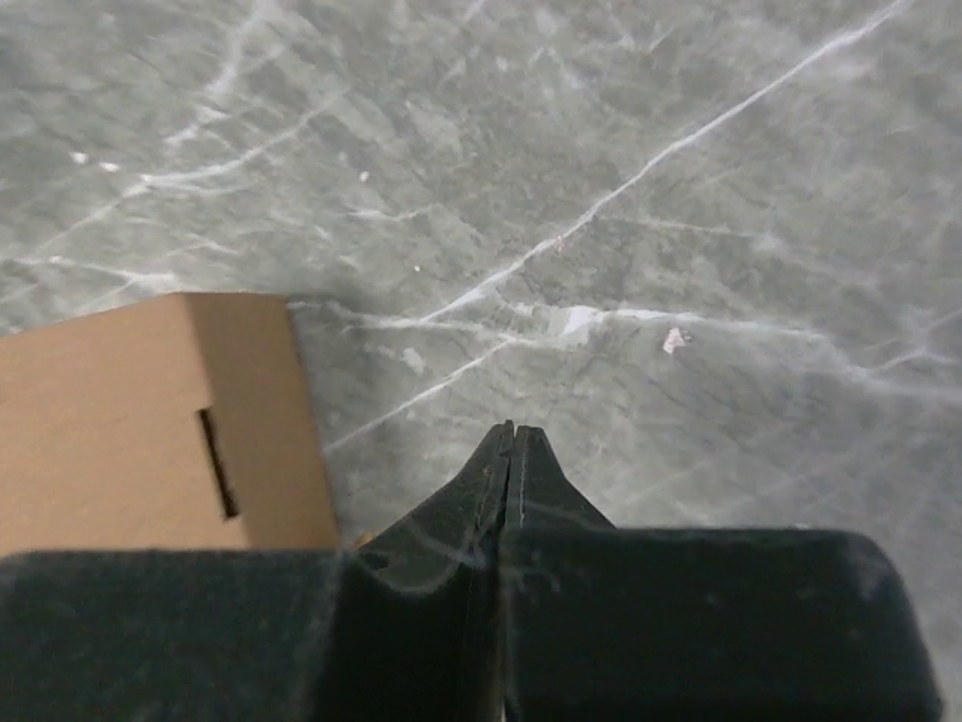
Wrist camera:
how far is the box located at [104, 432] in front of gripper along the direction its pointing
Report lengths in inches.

0.5 in

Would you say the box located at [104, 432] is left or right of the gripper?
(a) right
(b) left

(b)

